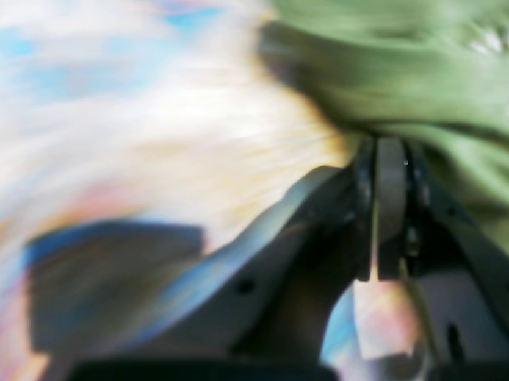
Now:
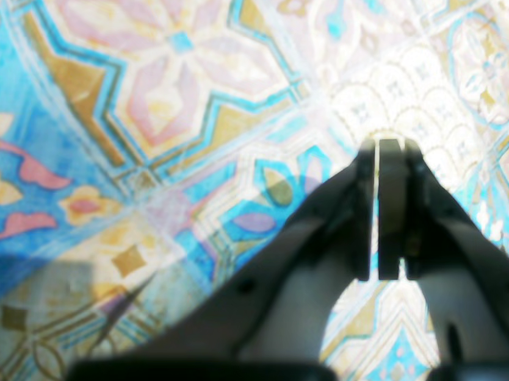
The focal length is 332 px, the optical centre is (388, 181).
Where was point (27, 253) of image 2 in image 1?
out of view
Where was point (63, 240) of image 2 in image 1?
out of view
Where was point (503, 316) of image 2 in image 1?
on the gripper
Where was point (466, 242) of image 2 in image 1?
on the gripper
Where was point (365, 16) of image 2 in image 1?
out of view
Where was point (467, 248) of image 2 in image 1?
on the gripper
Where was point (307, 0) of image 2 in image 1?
out of view
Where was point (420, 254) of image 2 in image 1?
on the gripper
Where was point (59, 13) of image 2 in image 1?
out of view
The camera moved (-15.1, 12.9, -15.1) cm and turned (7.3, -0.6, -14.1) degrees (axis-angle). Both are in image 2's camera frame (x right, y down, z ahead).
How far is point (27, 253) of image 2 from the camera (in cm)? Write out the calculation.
In image 1: out of view, so can't triangulate
Estimated depth ≈ 9.7 cm
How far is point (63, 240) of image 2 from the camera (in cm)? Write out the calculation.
In image 1: out of view, so can't triangulate
Estimated depth ≈ 10.2 cm
